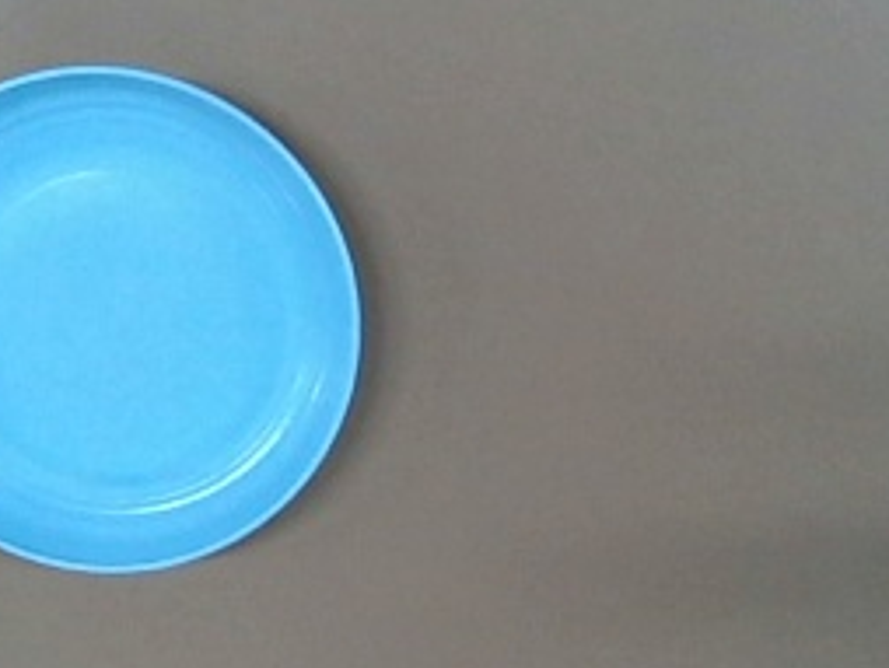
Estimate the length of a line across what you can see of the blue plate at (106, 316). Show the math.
Real size ≈ 20.0 cm
Edges: (105, 68), (105, 571)
Size in the image = 571 − 68 = 503 px
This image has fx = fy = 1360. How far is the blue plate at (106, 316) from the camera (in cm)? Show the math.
Depth = focal length × real size ÷ size in the image = 1360 × 20.0 ÷ 503 = 54.1 cm
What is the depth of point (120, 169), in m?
0.53
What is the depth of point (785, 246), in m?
0.54
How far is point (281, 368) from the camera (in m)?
0.54
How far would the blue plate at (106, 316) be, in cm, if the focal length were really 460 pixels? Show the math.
Depth = focal length × real size ÷ size in the image = 460 × 20.0 ÷ 503 = 18.3 cm
